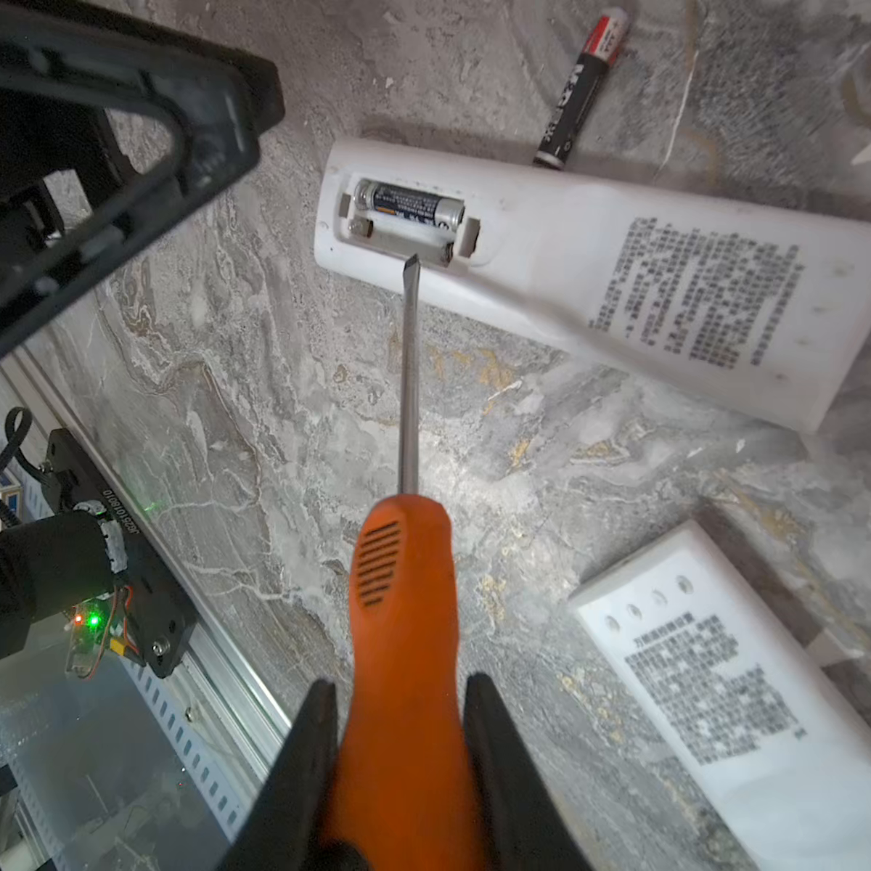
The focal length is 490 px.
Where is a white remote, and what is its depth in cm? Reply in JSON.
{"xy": [671, 285], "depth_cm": 13.9}
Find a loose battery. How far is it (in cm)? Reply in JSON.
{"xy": [576, 95], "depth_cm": 15.4}
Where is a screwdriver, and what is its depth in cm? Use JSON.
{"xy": [399, 595], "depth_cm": 8.3}
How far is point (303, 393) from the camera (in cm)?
24.6
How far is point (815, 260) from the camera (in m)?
0.12
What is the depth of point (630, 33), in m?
0.15
